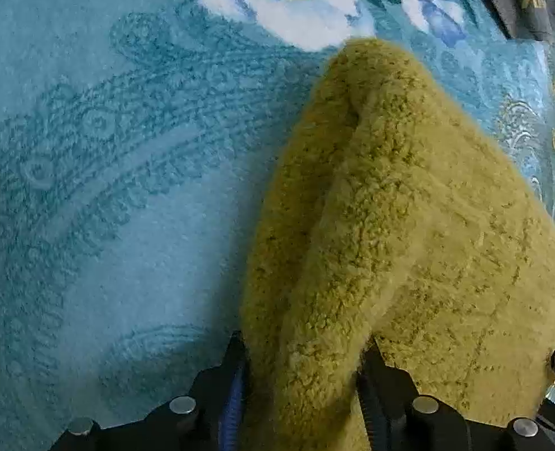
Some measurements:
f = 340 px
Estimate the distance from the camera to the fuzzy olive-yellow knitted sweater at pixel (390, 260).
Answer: About 93 millimetres from the camera.
